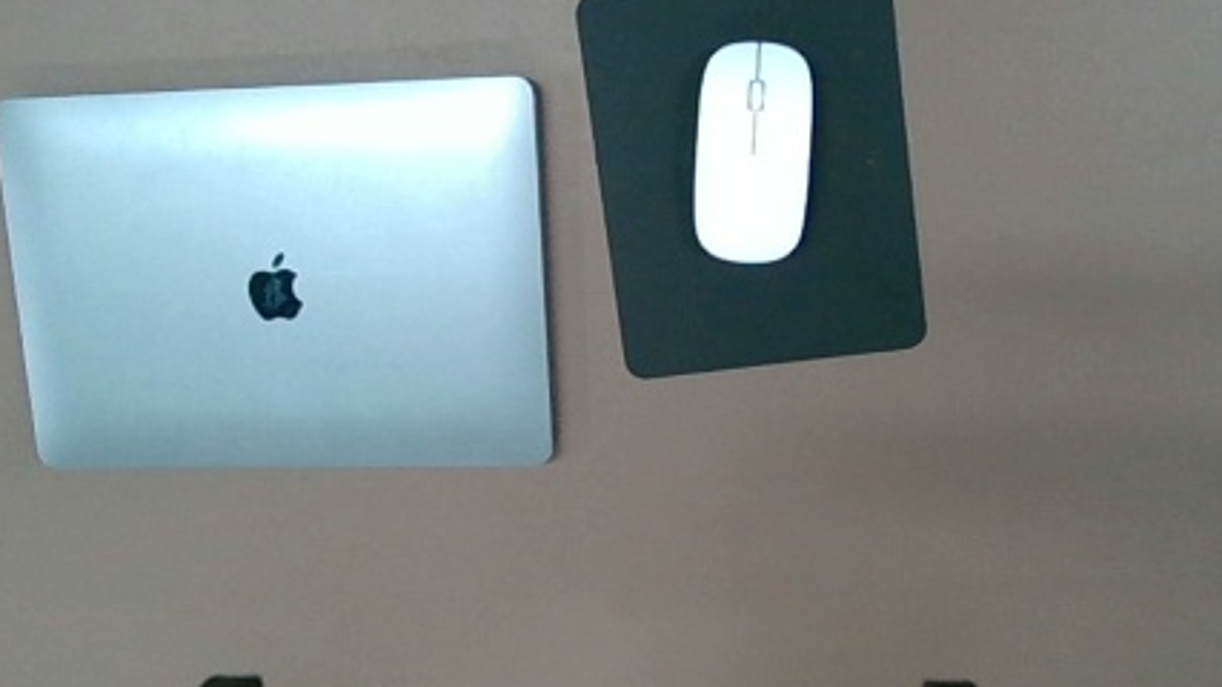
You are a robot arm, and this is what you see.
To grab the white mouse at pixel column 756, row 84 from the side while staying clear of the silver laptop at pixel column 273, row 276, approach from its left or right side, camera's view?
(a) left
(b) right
(b) right

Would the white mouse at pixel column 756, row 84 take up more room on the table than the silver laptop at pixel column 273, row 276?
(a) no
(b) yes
(a) no

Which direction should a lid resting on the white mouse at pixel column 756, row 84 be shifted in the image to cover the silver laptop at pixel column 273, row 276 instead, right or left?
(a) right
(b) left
(b) left

